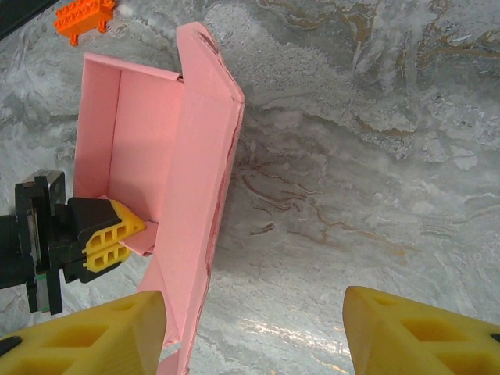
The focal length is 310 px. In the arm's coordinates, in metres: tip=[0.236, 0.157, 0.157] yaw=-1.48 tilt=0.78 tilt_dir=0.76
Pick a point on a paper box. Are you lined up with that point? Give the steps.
Paper box: pixel (158, 130)
Going straight down, the gripper lands at: (359, 260)
Gap right in the image ≈ -0.158 m
Gap up in the image ≈ 0.113 m
Image right, in the arm's axes = (cos(yaw), sin(yaw)) = (cos(-1.48), sin(-1.48)) = (0.091, -0.996)
Image up, in the arm's axes = (-sin(yaw), cos(yaw)) = (0.996, 0.091)
Move = gap right · image right + gap up · image up = -0.158 · (0.091, -0.996) + 0.113 · (0.996, 0.091) = (0.098, 0.168) m
Target = tip + move = (0.236, 0.157) + (0.098, 0.168) = (0.334, 0.325) m
Length of the move = √(0.098² + 0.168²) = 0.194 m
Lined up (within 0.02 m)? 0.194 ≥ 0.02, so no
